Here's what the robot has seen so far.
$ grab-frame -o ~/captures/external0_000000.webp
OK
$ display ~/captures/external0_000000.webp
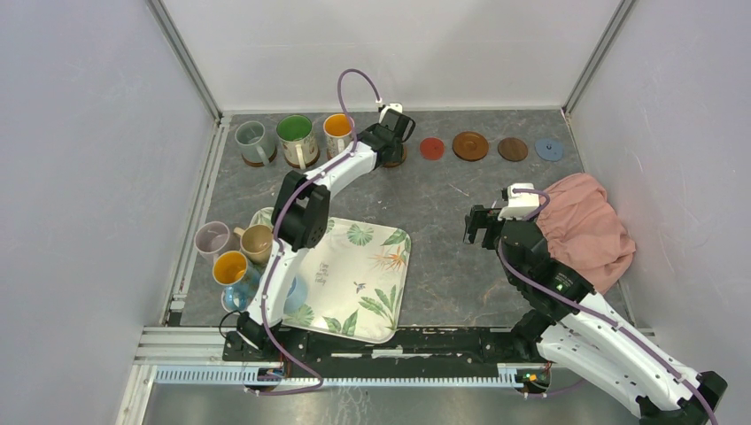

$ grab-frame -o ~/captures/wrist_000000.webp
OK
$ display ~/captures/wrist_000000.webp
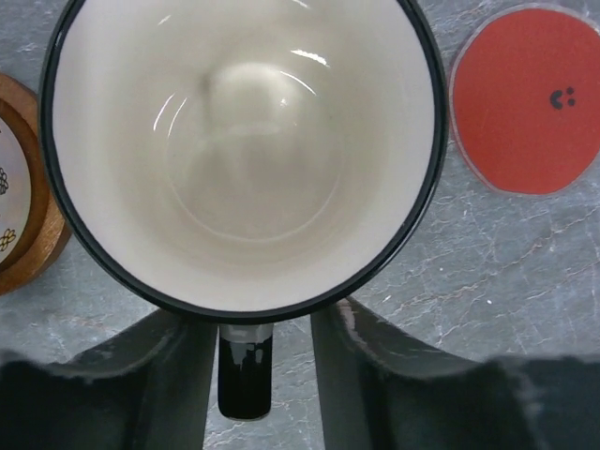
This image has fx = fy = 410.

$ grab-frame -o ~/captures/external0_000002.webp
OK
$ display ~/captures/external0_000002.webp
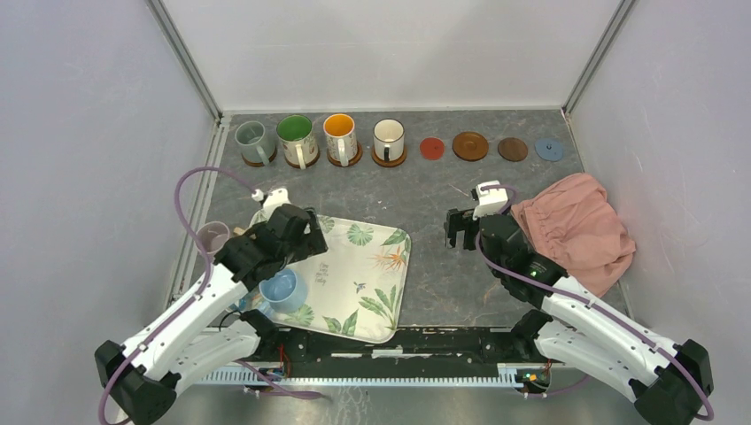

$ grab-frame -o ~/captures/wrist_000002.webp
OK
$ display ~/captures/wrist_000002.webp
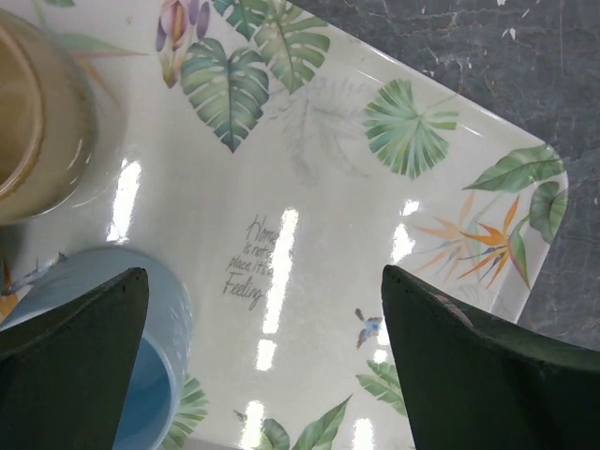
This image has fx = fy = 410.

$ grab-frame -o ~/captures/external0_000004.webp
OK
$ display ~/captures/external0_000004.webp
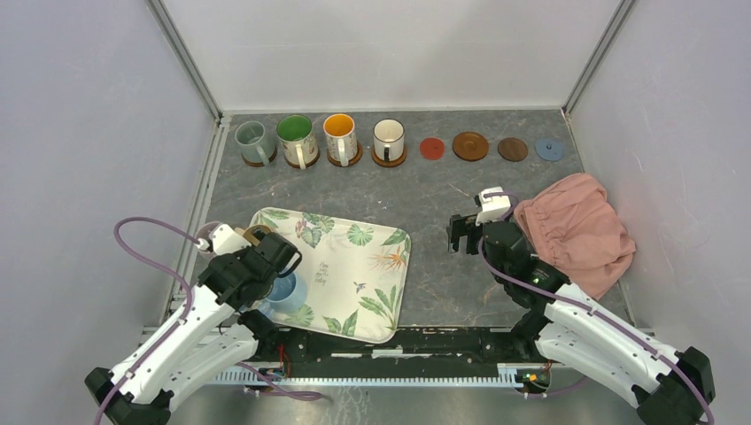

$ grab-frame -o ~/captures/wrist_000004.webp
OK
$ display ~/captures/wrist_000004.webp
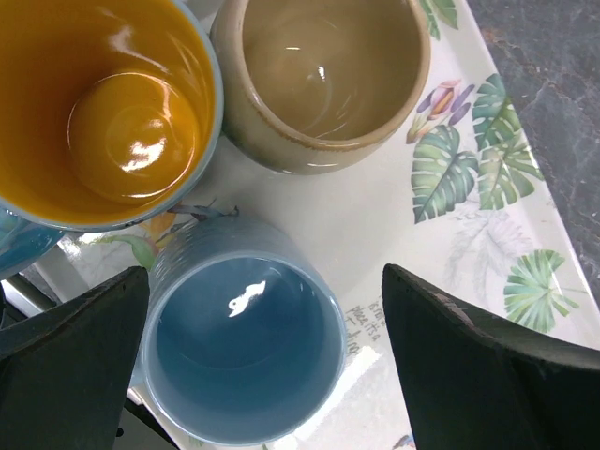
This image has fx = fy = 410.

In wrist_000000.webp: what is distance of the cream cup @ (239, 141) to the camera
The depth is 12.6 cm.

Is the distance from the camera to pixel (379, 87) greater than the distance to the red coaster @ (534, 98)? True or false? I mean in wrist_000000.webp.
false

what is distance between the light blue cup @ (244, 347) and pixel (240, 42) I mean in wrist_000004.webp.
About 16.1 cm.

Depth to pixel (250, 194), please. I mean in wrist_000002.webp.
It's about 26.8 cm away.

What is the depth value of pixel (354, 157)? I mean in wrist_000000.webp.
Looks like 11.7 cm.

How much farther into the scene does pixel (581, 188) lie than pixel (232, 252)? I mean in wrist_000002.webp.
Just about 8.3 cm.

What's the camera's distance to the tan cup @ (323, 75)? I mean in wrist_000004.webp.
25.1 cm from the camera.

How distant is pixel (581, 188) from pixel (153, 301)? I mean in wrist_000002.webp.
It's about 34.9 cm.

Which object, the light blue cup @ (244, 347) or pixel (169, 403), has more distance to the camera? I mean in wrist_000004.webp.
I think the light blue cup @ (244, 347).

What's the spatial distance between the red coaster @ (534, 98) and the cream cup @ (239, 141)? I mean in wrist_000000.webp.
I get 15.2 cm.

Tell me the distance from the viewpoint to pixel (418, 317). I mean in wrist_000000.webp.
It's 20.2 cm away.

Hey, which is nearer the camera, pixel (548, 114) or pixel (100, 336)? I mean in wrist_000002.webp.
Pixel (100, 336).

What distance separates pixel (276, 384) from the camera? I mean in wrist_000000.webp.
The camera is 19.7 cm from pixel (276, 384).

